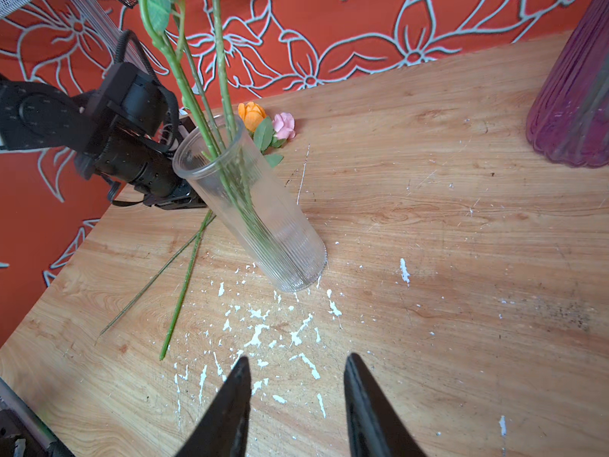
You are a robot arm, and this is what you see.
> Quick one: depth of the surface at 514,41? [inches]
17.6 in
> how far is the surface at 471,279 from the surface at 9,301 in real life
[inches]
34.4 in
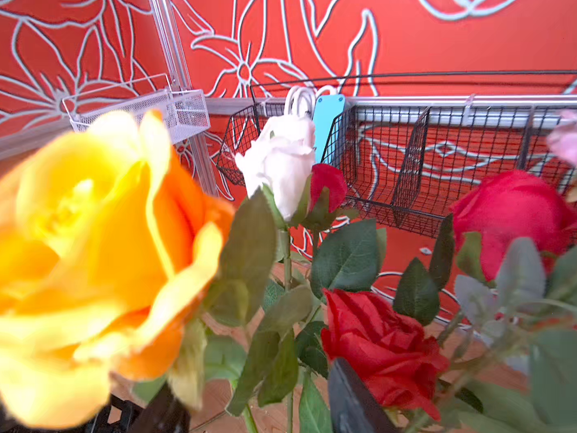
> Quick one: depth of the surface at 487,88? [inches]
15.3 in
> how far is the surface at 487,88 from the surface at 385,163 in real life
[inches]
6.7 in
